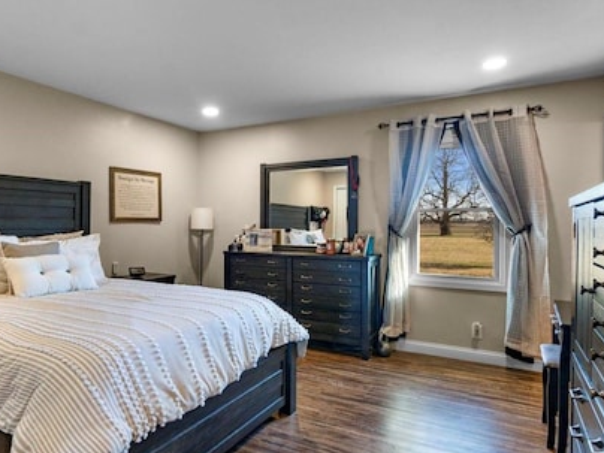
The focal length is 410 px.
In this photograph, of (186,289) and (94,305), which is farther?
(186,289)

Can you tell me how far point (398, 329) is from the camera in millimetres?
4270

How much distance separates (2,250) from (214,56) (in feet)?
6.85

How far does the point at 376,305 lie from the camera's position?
4339 millimetres

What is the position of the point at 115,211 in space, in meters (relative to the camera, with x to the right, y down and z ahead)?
(-2.01, -0.16, 4.25)

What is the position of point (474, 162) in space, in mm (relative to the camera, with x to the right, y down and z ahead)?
(1598, -607, 4007)

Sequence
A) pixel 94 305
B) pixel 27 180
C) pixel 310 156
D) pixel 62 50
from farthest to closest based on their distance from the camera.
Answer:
pixel 310 156 > pixel 27 180 > pixel 62 50 > pixel 94 305

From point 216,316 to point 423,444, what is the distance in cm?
147

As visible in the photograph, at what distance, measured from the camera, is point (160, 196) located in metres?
4.83

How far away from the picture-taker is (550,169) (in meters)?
3.82

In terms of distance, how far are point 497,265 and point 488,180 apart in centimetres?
83

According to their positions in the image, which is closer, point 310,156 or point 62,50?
point 62,50

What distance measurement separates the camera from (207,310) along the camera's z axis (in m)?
2.31

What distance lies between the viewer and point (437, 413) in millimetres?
2967

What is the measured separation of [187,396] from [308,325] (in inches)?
98.5

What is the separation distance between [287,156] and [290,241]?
3.39 ft

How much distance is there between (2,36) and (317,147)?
3.13 meters

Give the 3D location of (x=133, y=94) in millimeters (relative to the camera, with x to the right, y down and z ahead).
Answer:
(-1643, -1279, 3846)

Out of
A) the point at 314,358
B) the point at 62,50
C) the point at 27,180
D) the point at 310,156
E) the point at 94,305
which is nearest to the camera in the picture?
the point at 94,305

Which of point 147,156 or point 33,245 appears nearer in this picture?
point 33,245

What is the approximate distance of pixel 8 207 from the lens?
319 centimetres

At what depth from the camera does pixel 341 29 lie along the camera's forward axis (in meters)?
2.65

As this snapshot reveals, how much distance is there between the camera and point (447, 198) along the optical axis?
14.1 ft
